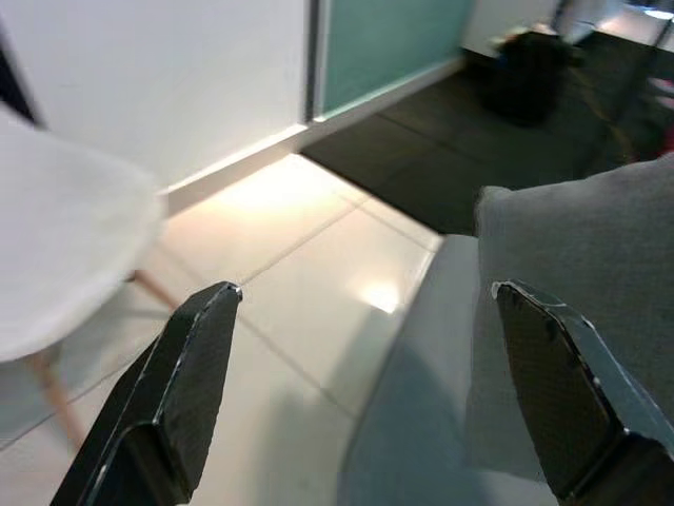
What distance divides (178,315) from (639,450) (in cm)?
8.3

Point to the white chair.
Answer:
(63, 252)

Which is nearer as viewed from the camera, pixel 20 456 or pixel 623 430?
pixel 623 430

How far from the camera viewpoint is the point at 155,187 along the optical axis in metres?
0.805

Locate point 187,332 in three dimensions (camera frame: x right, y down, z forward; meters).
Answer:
(-0.029, 0.016, 0.081)

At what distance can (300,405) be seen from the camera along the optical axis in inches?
36.21

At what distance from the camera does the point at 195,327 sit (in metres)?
0.083

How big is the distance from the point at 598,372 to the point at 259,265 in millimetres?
1112

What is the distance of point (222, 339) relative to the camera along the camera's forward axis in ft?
0.323

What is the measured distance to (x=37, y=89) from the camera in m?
0.854

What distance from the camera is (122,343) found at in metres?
0.950

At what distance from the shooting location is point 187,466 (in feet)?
0.250

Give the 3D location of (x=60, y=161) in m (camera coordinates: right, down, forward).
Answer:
(-0.518, -0.162, 0.790)

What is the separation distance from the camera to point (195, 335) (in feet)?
0.267

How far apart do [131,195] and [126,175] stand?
4.5 centimetres

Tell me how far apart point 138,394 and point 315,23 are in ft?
4.714

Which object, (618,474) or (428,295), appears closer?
(618,474)

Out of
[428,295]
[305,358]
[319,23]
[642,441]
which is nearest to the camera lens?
[642,441]
